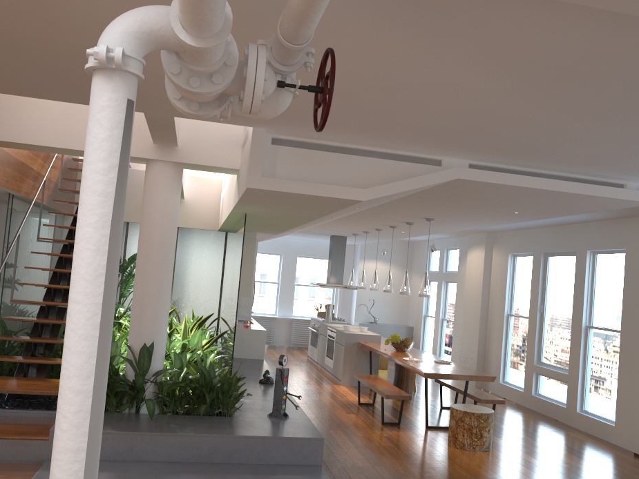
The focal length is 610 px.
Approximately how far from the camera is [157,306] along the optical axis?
5362 mm

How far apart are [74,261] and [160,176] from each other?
4.09 metres

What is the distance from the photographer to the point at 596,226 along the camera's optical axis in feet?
26.1

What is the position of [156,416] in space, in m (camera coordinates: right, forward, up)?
(-1.39, 5.20, -1.51)

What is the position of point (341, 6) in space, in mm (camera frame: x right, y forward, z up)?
(85, 2360, 894)

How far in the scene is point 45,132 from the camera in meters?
5.21

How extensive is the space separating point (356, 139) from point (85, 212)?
10.7 ft

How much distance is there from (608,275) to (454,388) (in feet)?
8.02

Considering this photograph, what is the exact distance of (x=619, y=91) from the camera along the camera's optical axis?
9.91ft

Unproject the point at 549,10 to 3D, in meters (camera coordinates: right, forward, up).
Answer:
(0.84, 2.24, 0.84)

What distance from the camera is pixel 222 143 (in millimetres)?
5512

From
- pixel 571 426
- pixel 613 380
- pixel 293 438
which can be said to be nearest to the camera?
pixel 293 438

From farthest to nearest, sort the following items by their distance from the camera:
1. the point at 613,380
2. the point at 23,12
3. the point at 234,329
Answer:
1. the point at 613,380
2. the point at 234,329
3. the point at 23,12

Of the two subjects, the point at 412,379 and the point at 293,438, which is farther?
the point at 412,379

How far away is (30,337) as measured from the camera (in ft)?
19.3

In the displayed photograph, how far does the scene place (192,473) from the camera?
14.7ft

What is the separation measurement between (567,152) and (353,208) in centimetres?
197

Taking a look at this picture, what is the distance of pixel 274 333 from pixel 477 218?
7.97 meters

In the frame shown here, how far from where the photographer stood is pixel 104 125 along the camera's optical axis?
4.77ft

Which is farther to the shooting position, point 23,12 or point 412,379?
point 412,379

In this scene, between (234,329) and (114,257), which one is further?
(234,329)

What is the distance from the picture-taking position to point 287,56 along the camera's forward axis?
2.00 m

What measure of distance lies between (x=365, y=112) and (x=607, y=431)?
5702mm
